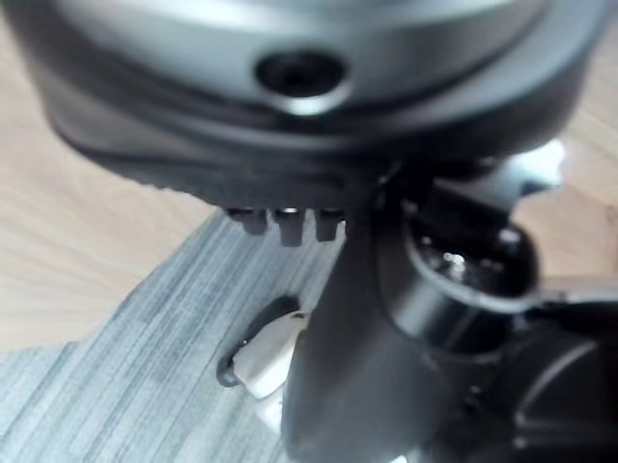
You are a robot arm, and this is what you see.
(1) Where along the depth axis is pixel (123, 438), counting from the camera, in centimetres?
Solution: 47.7 centimetres
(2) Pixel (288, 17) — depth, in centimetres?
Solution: 3.9 centimetres
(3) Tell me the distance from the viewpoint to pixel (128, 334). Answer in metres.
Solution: 0.511 metres
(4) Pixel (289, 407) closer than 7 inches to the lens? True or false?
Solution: true
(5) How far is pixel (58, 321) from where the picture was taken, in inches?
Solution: 14.8 inches
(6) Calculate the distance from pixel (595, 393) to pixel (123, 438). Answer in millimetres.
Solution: 636 millimetres
